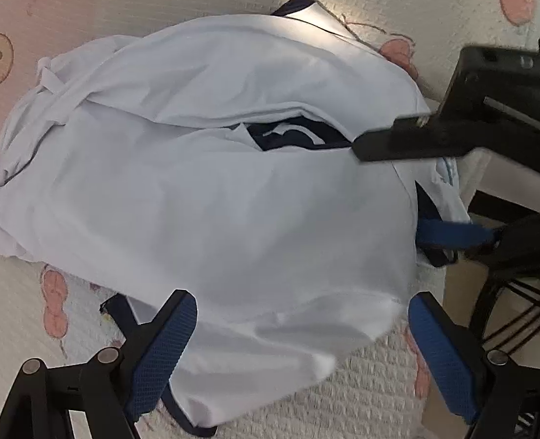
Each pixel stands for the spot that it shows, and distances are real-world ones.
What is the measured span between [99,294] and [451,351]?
0.24 metres

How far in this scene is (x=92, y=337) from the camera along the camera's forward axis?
0.645ft

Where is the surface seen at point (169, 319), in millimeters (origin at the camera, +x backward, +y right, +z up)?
(-94, -34, -34)

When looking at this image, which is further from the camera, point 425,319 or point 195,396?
point 195,396

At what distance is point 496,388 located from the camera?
51 mm

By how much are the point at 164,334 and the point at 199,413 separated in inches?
5.01

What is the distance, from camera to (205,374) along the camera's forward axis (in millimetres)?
177

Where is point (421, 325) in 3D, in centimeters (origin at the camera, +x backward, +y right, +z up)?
(-9.4, 5.3, -3.9)

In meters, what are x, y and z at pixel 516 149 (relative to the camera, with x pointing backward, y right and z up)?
(-0.089, 0.099, 0.028)

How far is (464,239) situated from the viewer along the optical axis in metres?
0.16

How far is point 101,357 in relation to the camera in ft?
0.24

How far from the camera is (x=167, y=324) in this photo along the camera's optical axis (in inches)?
3.60

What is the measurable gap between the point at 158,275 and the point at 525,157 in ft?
0.68

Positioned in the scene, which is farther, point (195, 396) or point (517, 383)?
point (195, 396)

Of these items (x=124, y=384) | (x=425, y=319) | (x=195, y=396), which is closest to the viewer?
(x=124, y=384)

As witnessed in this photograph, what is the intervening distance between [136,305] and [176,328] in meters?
0.12

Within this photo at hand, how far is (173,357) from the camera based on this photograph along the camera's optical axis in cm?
9.2

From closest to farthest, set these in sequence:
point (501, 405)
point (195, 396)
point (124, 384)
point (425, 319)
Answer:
point (501, 405)
point (124, 384)
point (425, 319)
point (195, 396)

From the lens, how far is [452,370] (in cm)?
6.8

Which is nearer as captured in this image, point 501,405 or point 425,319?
point 501,405

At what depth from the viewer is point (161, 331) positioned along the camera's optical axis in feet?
0.29

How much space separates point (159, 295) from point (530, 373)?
19.2 cm

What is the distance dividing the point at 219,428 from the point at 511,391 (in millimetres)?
190
